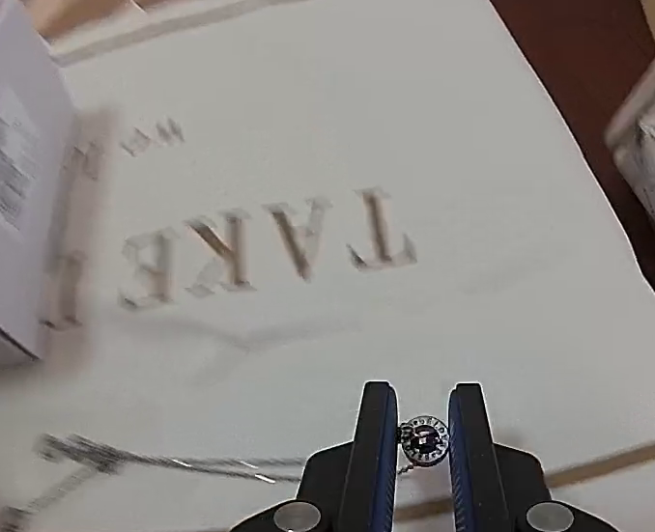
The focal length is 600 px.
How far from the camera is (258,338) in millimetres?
176

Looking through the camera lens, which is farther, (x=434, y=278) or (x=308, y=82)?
(x=308, y=82)

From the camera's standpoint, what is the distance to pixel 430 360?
0.163m

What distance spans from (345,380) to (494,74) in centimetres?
13.1

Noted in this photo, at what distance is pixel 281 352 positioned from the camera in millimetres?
172

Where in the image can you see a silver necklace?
(194, 462)

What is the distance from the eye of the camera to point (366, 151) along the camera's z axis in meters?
0.204

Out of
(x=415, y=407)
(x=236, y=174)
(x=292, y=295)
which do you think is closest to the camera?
(x=415, y=407)

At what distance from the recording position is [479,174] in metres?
0.192

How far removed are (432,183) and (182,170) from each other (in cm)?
9.2

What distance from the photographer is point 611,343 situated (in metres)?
0.155

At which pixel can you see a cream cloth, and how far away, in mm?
(329, 134), 211 mm

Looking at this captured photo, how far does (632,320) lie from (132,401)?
0.497 ft

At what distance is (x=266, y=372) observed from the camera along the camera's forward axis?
0.559 feet

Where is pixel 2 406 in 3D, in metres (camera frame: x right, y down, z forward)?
(-0.114, 0.048, 0.180)

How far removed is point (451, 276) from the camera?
0.574 feet

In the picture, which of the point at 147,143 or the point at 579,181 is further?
the point at 147,143

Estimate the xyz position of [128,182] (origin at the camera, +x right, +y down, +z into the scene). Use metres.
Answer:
(-0.077, -0.031, 0.218)

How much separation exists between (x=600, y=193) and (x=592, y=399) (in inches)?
2.87
